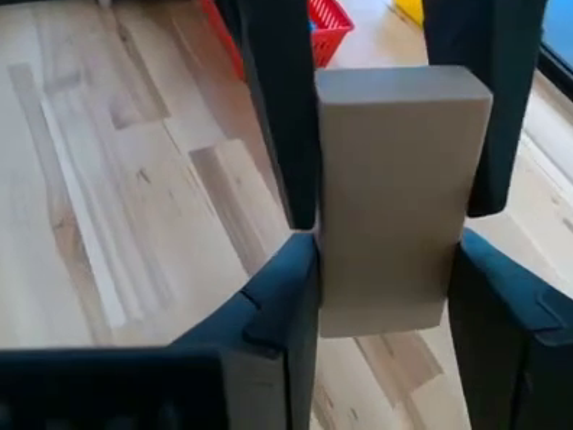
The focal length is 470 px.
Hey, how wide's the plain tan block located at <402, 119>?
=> 2.9 cm
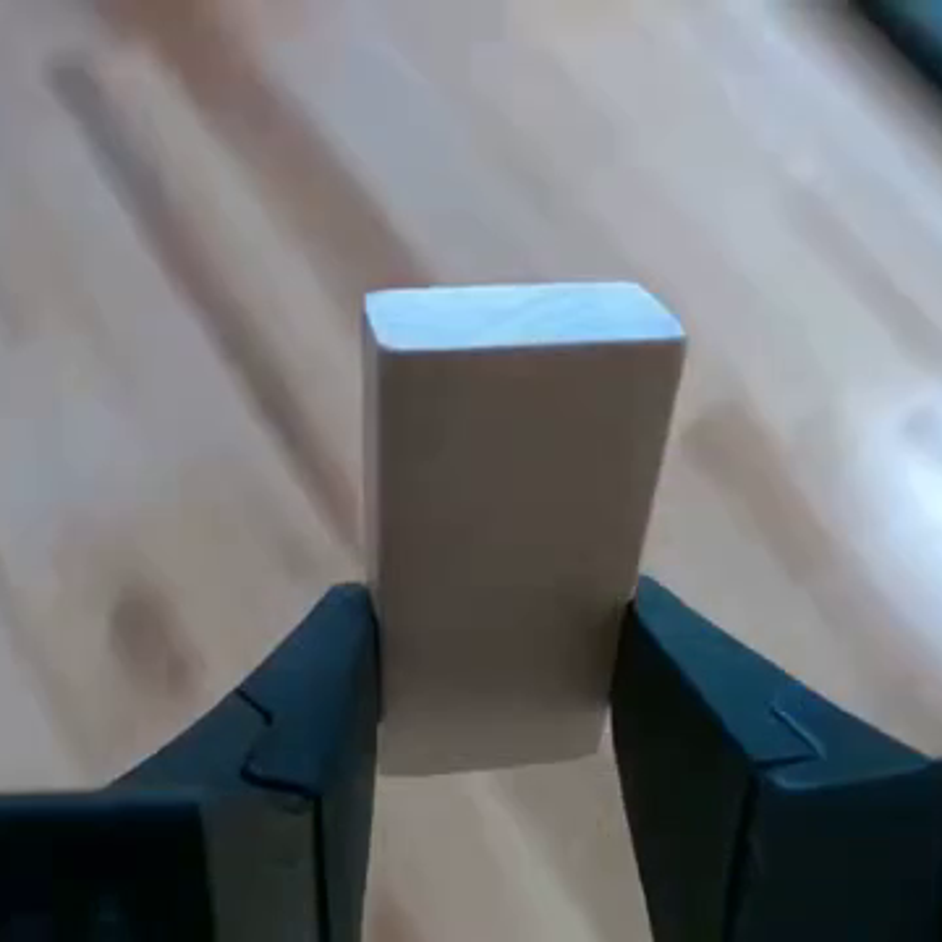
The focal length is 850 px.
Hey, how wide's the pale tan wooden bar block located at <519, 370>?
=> 2.9 cm
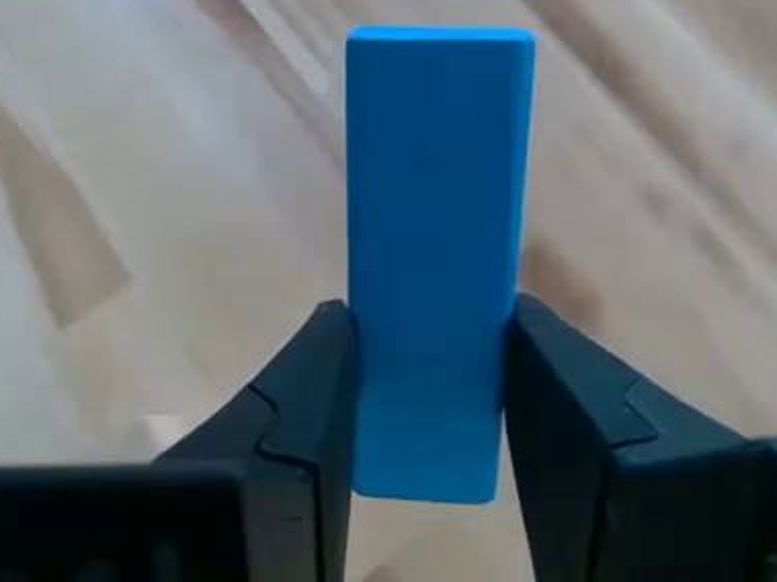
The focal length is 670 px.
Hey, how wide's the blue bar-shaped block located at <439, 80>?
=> 2.3 cm
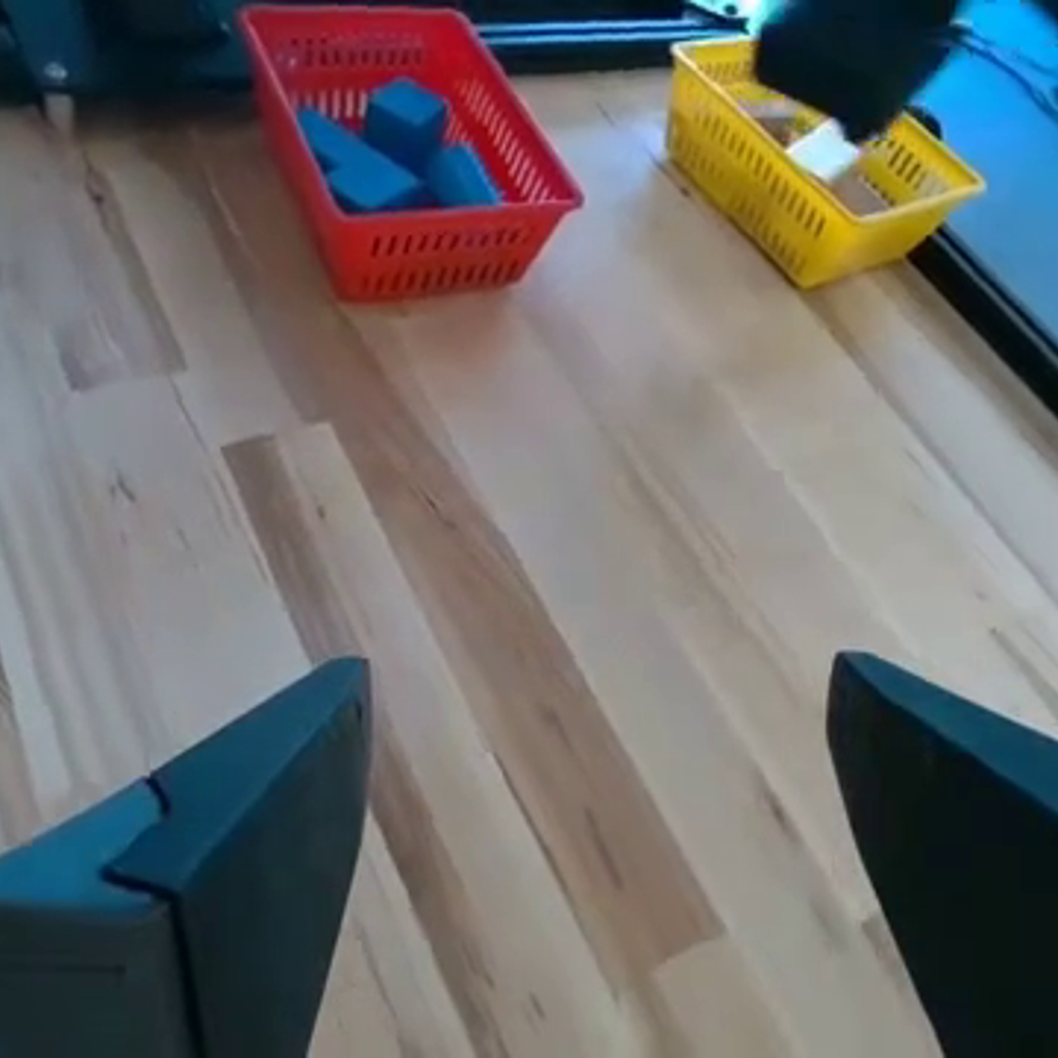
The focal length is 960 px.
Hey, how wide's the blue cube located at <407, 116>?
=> 3.8 cm
